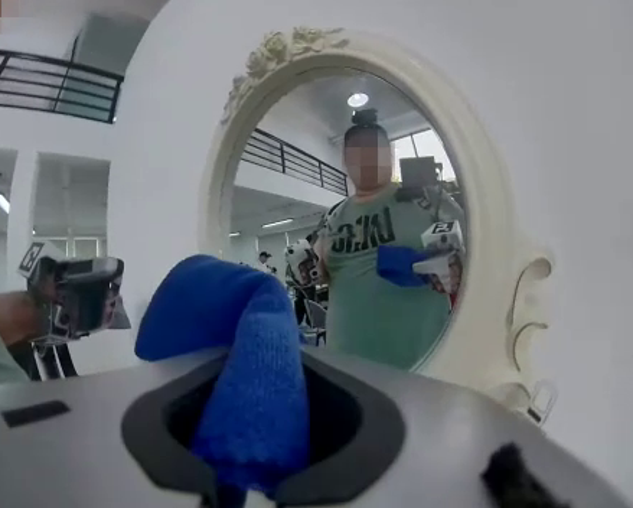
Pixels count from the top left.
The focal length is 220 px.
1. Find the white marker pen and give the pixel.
Not found
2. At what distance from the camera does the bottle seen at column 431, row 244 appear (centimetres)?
Not visible
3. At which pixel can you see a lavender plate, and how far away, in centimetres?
Not visible
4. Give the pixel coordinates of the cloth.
column 234, row 358
